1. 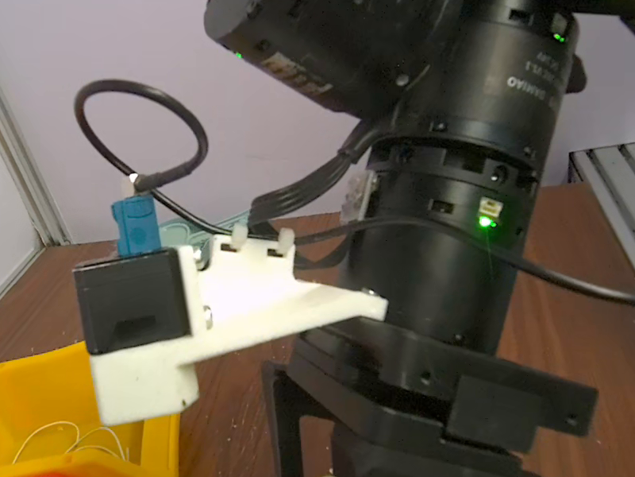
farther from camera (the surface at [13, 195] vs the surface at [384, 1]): The surface at [13, 195].
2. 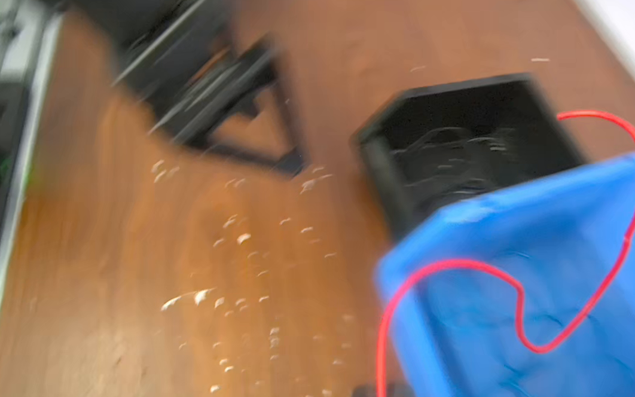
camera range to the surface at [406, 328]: 27.3 centimeters.
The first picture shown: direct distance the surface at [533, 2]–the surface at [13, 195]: 77.1 centimeters.
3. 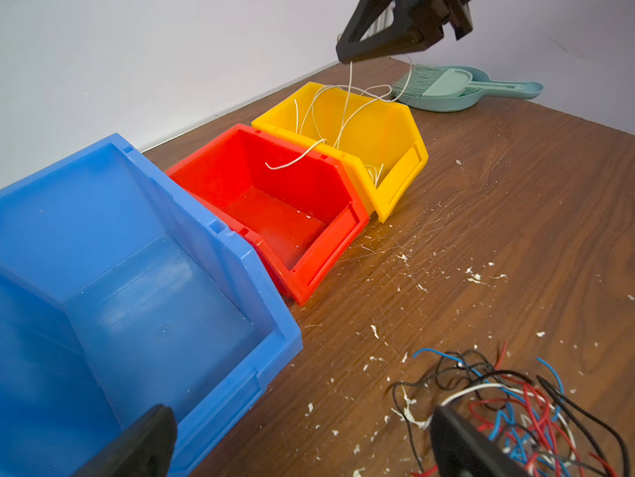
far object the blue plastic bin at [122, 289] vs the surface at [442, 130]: The surface at [442, 130].
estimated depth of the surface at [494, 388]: 21.4 centimeters.
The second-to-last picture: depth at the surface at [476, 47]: 52.6 centimeters.
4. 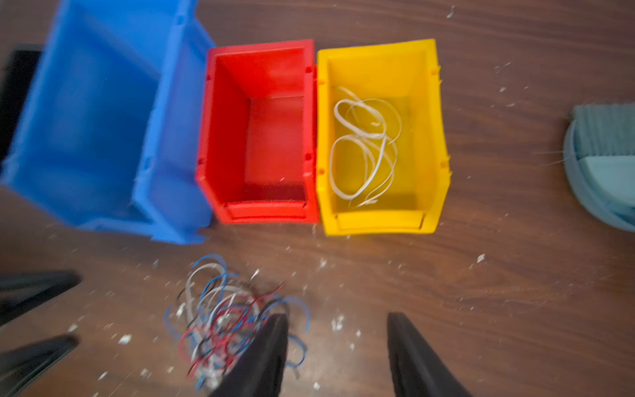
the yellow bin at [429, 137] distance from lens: 23.9 centimeters.
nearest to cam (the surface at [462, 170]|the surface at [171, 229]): The surface at [171, 229].
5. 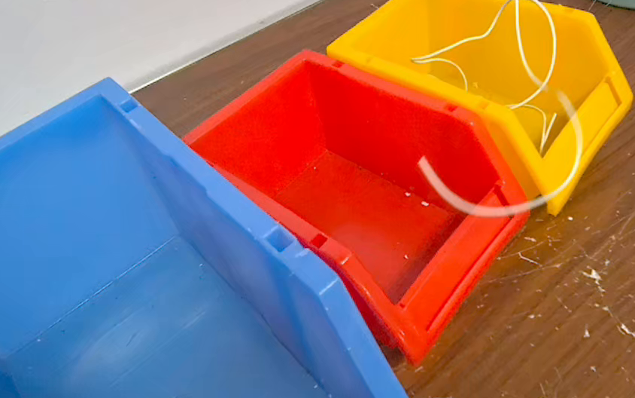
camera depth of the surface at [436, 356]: 27.7 centimeters.
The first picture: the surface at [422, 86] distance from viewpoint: 16.0 centimeters.
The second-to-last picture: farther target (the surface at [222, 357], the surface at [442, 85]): The surface at [442, 85].
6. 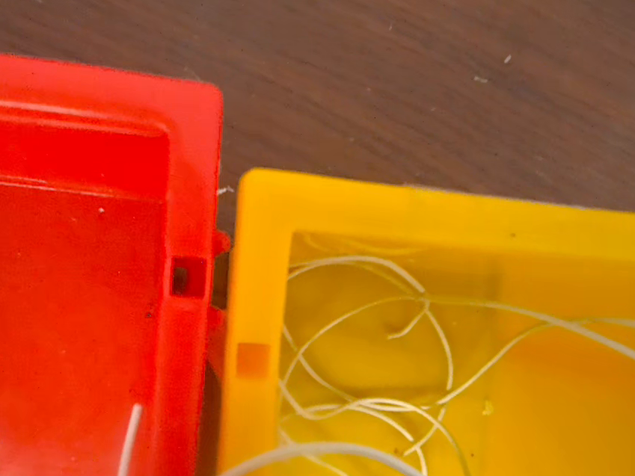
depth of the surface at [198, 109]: 10.6 centimeters.
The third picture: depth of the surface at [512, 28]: 50.2 centimeters.
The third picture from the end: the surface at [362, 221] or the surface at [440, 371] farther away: The surface at [362, 221].
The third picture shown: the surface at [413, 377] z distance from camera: 21.9 centimeters.
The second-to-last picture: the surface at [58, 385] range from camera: 31.9 centimeters.
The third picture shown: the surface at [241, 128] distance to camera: 31.6 centimeters.
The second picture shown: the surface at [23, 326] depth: 31.8 centimeters.
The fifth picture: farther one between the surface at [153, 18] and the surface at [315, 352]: The surface at [153, 18].
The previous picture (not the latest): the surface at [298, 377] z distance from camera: 28.4 centimeters.
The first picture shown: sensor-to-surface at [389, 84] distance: 15.6 centimeters.
